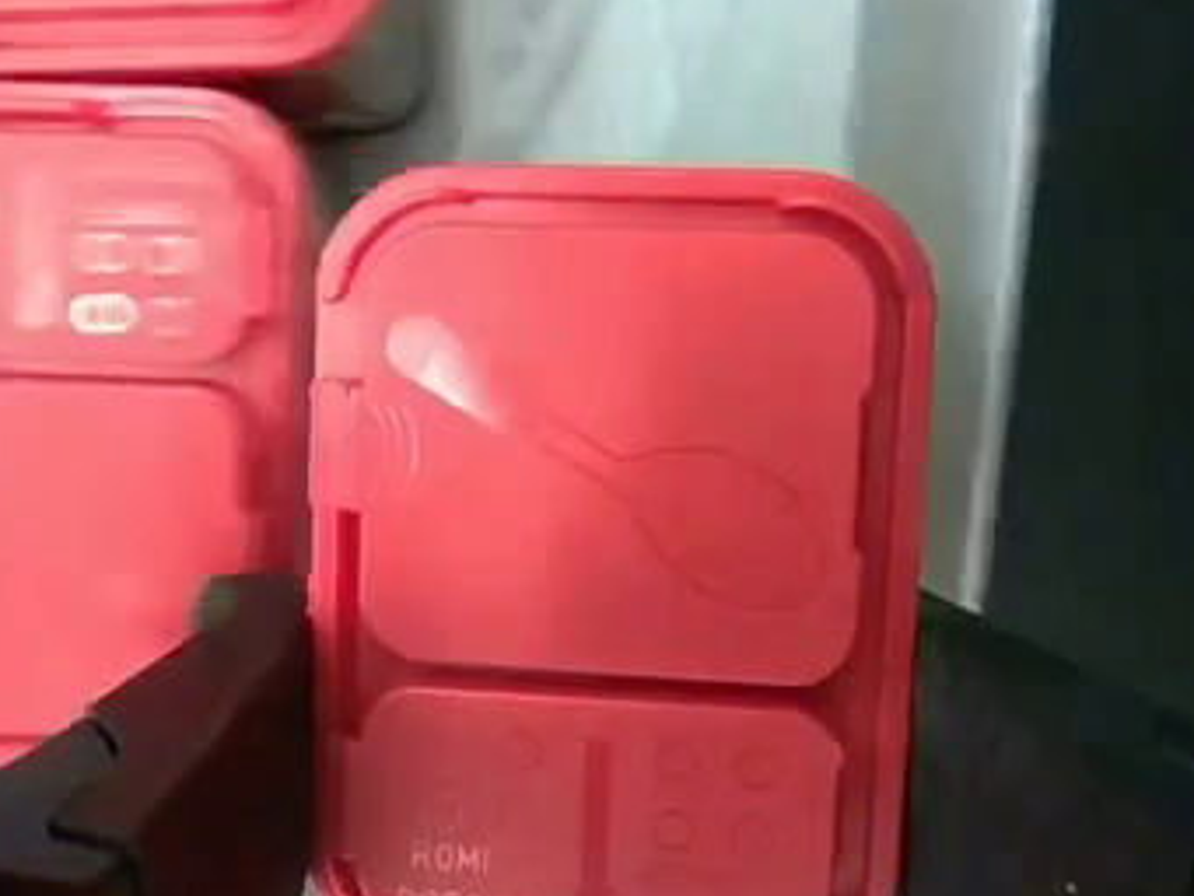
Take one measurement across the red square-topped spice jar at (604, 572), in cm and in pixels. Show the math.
Physical span ≈ 4.7 cm
Edge pixels: (314, 556), (918, 591)
Apparent span = √((918 − 314)² + (591 − 556)²) = 605 px
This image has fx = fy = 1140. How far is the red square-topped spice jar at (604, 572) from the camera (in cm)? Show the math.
Depth = focal length × physical span / apparent span = 1140 × 4.7 / 605 = 8.9 cm
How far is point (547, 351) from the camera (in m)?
0.087
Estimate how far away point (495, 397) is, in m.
0.088
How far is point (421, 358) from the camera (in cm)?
8.8
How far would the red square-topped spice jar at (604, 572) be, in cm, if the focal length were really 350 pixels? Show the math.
Depth = focal length × physical span / apparent span = 350 × 4.7 / 605 = 2.7 cm
